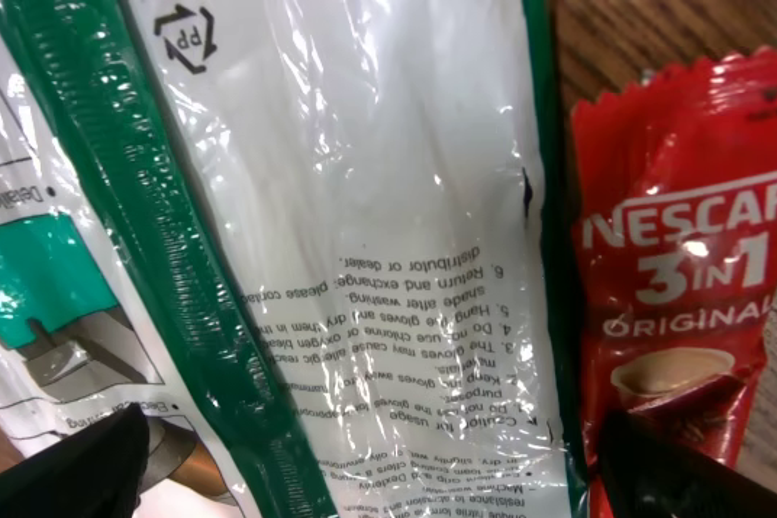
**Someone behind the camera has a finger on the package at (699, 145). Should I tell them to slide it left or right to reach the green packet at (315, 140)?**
left

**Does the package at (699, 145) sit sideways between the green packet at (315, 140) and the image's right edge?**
yes

